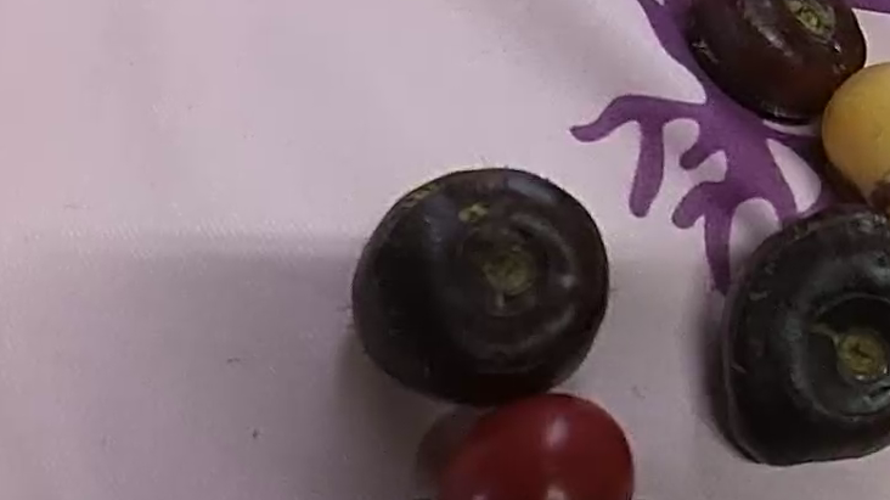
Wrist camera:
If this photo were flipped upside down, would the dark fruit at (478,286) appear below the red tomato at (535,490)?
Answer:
yes
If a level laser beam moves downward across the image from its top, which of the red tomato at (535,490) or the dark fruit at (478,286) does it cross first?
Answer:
the dark fruit
